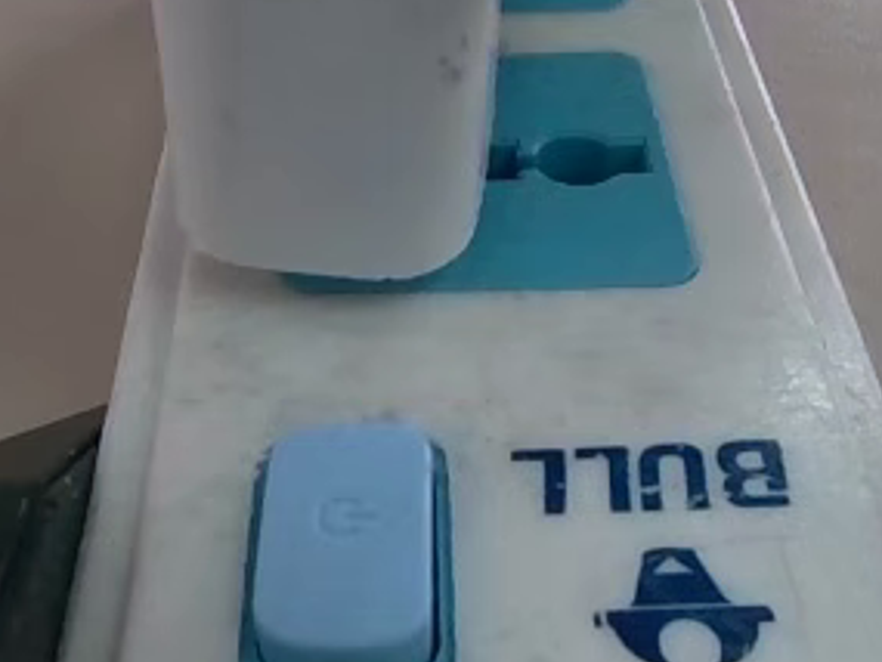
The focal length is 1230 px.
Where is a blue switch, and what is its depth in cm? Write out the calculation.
Pixel: (351, 561)
Endpoints: (249, 561), (444, 561)
Size in pixels = 444 - 249 = 195 px
True size ~ 1.2 cm
Distance = focal length * true size / size in pixels = 1230 * 1.2 / 195 = 7.6 cm
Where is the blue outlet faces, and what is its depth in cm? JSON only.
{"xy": [564, 180], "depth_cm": 11.0}
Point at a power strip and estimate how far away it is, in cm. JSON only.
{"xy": [611, 536], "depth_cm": 7.7}
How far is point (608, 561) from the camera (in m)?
0.076
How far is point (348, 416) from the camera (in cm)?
8.6
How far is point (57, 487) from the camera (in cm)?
8.2
